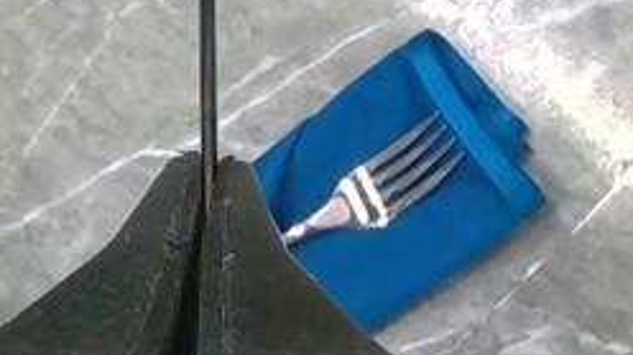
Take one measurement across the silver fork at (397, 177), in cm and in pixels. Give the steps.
True size: about 7.1 cm
Endpoints: (314, 234), (454, 139)
Size in the image = sqrt((454 - 314)^2 + (234 - 139)^2) = 169 px
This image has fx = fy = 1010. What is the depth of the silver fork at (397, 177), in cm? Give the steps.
Depth = focal length * true size / size in the image = 1010 * 7.1 / 169 = 42.4 cm
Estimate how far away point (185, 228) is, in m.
0.112
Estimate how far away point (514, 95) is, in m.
0.412
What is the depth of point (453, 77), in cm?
40.8
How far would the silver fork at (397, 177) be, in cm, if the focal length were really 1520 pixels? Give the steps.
Depth = focal length * true size / size in the image = 1520 * 7.1 / 169 = 63.9 cm
